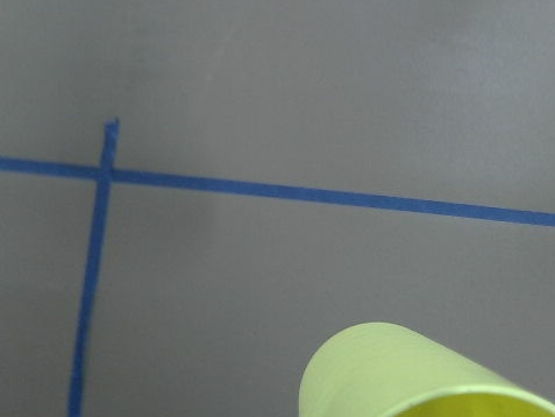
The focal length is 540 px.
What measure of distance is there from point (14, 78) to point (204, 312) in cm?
23.3

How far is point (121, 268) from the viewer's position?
0.398m

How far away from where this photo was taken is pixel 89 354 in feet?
1.268

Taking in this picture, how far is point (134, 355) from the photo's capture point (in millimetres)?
389

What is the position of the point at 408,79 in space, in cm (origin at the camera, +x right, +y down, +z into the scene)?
(10.5, -10.3, 43.3)

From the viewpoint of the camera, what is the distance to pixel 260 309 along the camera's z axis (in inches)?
15.72

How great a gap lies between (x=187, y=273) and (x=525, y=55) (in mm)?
323

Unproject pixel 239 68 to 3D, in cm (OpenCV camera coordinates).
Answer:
(-3.1, -11.2, 42.7)

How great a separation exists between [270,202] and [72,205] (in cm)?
14.8

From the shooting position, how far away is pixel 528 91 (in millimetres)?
437

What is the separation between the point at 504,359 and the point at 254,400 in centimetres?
18.6

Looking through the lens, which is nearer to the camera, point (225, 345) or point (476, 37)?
point (225, 345)

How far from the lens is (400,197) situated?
416 millimetres

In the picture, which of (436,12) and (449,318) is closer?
(449,318)

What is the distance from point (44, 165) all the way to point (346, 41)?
0.835 ft

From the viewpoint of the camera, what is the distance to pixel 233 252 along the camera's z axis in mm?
404

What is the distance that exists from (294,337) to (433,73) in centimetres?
23.4

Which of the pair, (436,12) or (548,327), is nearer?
(548,327)

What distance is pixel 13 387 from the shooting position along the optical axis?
0.380 m

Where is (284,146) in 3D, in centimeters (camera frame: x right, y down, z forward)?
(0.5, -4.8, 41.9)

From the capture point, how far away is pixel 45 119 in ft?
1.348
